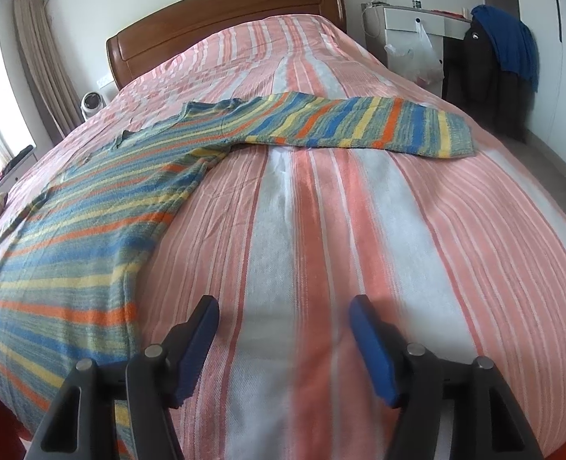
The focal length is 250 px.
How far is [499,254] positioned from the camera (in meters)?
0.095

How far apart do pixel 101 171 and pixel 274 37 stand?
4.109ft

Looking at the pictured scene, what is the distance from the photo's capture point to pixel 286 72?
428mm

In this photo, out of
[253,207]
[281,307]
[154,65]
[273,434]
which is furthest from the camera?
[154,65]

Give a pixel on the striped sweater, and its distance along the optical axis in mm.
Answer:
(84,215), 203 mm

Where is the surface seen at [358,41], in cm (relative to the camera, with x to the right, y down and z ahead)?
(53.6, -133.4, 137.6)

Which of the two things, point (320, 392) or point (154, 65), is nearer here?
point (320, 392)

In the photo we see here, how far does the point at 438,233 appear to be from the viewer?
0.119 m

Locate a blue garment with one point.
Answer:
[506,42]

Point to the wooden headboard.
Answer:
[221,13]

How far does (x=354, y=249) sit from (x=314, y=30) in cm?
145.0

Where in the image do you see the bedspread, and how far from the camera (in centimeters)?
[362, 240], 13.4 centimeters

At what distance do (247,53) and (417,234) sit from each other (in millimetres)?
1350

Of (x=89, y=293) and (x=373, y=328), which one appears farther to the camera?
(x=89, y=293)

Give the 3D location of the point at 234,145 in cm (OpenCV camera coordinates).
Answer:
(-5.1, -8.8, 25.3)

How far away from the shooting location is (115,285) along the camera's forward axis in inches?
4.95

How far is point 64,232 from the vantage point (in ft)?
0.624

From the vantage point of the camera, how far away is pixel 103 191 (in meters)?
0.235

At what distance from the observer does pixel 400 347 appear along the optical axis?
71mm

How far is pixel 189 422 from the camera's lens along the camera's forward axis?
8.0 centimetres

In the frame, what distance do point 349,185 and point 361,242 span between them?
0.167ft
